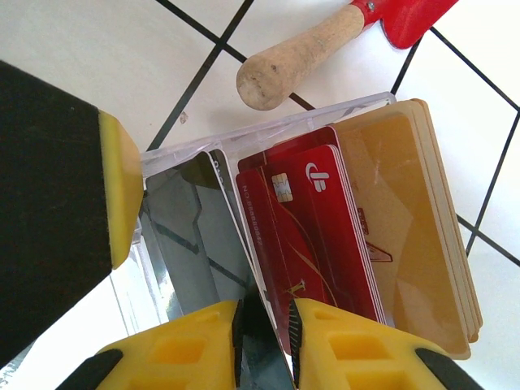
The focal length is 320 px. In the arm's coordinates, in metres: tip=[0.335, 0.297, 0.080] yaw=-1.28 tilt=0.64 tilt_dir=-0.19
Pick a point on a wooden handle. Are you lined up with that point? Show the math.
Wooden handle: at (305, 55)
Spot straight below the gripper: (220, 282)
Error right in the image ≈ 0.028 m
Error up in the image ≈ 0.098 m
Image right, in the arm's axes = (cos(yaw), sin(yaw)) = (cos(-1.28), sin(-1.28)) = (0.287, -0.958)
Image up, in the arm's axes = (-sin(yaw), cos(yaw)) = (0.958, 0.287)
Move = error right · image right + error up · image up = 0.028 · (0.287, -0.958) + 0.098 · (0.958, 0.287) = (0.102, 0.001) m
Target = tip + move = (0.335, 0.297) + (0.102, 0.001) = (0.437, 0.298) m
Length of the move = √(0.102² + 0.001²) = 0.102 m
Lined up (within 0.02 m)? 0.102 ≥ 0.02, so no
